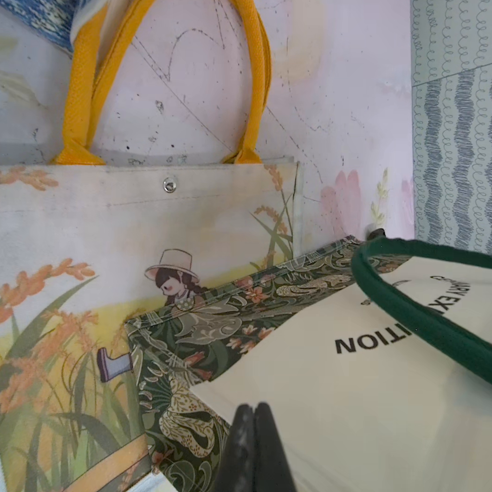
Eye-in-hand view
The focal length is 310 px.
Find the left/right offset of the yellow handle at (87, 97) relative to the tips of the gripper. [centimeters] 10.7 centimeters left.
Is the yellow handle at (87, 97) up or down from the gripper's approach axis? Up.
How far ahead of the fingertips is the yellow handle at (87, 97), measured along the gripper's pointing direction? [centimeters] 15.9 centimeters.
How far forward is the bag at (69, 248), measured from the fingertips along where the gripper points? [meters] 0.124 meters.
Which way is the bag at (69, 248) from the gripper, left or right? Left.
